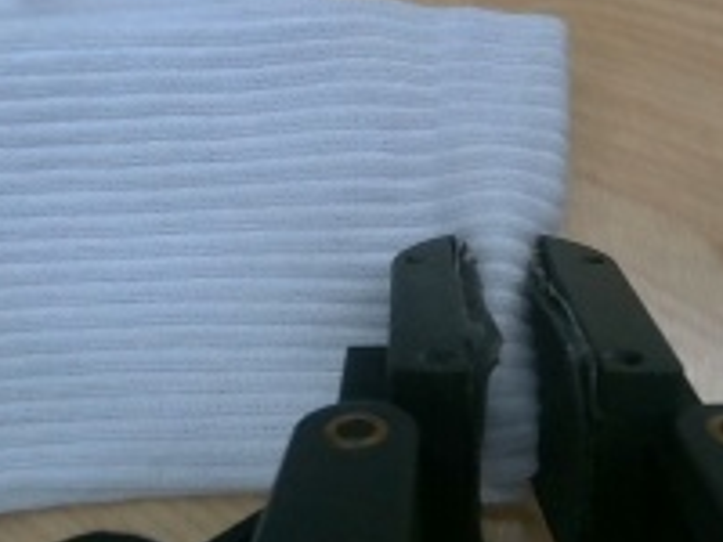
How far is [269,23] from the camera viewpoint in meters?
0.107

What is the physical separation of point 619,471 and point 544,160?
0.133 feet

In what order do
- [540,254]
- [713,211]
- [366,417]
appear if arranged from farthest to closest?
[713,211]
[540,254]
[366,417]

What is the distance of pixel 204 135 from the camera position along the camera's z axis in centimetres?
10.6

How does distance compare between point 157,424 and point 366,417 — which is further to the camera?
point 157,424

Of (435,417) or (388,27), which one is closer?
(435,417)

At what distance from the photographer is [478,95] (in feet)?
0.329

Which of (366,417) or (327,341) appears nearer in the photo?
(366,417)

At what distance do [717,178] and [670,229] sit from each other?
11 millimetres

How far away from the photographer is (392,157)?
10.0 centimetres

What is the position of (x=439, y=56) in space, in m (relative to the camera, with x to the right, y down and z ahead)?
(0.011, -0.029, 0.104)

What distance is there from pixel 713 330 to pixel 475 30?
54mm

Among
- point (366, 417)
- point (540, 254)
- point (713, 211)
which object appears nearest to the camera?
point (366, 417)

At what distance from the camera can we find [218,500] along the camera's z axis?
96mm

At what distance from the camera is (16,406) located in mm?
100

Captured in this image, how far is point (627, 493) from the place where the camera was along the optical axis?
72 millimetres

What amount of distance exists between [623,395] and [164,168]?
0.066 m

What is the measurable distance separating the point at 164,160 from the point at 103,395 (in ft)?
0.102

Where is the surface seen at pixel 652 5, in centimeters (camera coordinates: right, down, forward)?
(4.8, -4.4, 12.6)

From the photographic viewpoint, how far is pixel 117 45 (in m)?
0.110

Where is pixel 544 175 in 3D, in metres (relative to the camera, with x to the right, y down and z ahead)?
(0.023, -0.012, 0.095)

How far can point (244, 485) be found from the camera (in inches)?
3.71

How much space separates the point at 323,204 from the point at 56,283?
3.5cm
